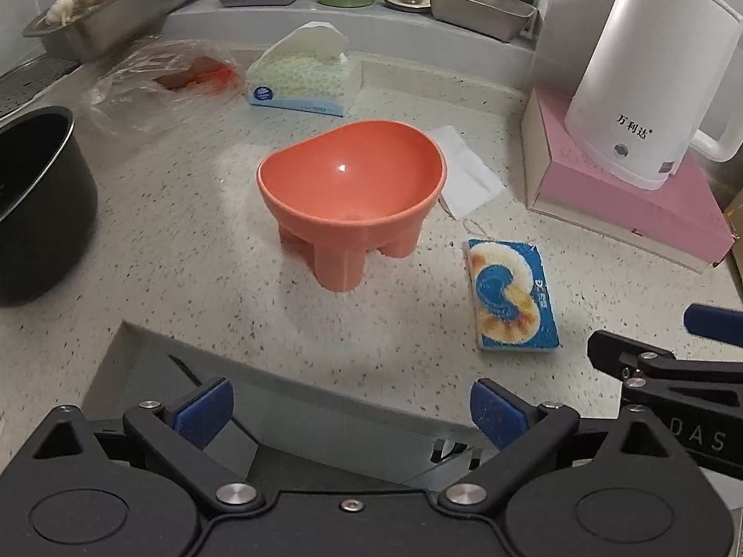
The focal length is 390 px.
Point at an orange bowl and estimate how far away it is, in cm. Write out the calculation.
Position in the image: (350, 177)
Edge pixels: (329, 131), (393, 257)
Span in pixels = √((393 − 329)² + (257 − 131)²) = 141 px
Real span ≈ 12.0 cm
Depth = focal length × real span ÷ span in pixels = 390 × 12.0 ÷ 141 = 33.2 cm
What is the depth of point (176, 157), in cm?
40.0
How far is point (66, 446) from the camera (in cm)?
6.9
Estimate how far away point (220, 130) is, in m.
0.428
